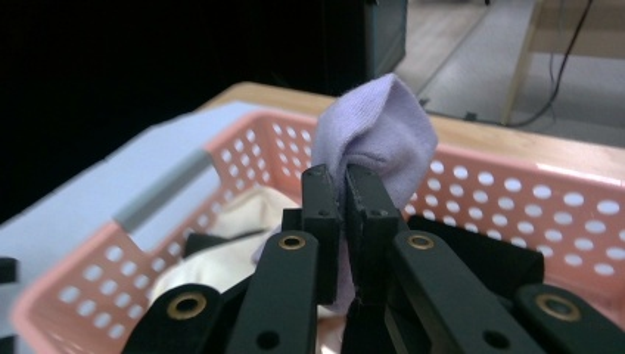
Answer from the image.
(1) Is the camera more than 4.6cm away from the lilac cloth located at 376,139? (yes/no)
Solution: yes
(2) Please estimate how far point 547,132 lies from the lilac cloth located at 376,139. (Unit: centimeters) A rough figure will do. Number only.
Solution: 167
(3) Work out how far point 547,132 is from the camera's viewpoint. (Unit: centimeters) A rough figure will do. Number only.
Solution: 141
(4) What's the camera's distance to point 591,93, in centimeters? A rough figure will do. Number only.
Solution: 157
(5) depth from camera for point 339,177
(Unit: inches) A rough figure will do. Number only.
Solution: 4
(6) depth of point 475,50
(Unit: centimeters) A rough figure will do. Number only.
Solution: 208
